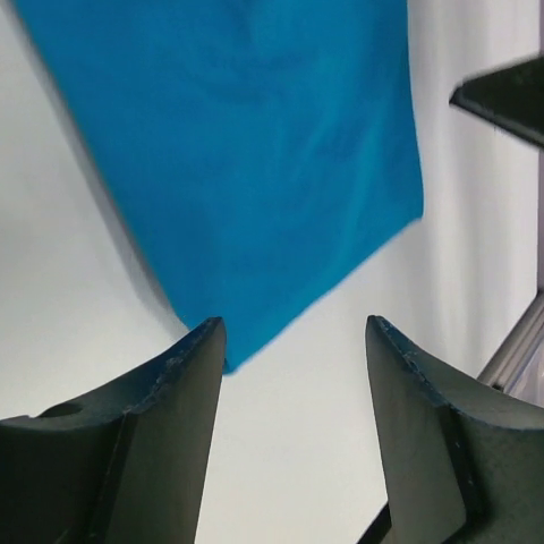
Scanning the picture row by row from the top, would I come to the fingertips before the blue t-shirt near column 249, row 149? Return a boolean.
False.
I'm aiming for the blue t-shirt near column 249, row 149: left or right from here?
Left.
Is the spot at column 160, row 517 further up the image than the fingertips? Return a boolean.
False.
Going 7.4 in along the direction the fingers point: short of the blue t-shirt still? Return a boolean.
false
